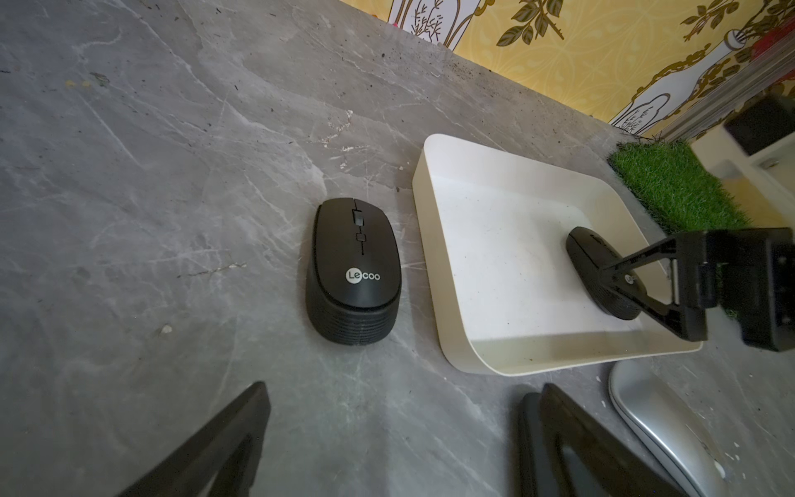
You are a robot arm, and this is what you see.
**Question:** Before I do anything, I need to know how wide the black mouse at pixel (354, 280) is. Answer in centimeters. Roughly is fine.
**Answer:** 6 centimeters

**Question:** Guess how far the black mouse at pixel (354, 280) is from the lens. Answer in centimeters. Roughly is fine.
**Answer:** 16 centimeters, roughly.

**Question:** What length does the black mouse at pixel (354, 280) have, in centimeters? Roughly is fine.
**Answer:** About 10 centimeters, I think.

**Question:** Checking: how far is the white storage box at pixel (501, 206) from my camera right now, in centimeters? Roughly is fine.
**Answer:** Its depth is about 30 centimeters.

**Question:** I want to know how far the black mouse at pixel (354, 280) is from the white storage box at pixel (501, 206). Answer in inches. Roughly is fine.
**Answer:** About 8 inches, straight-line.

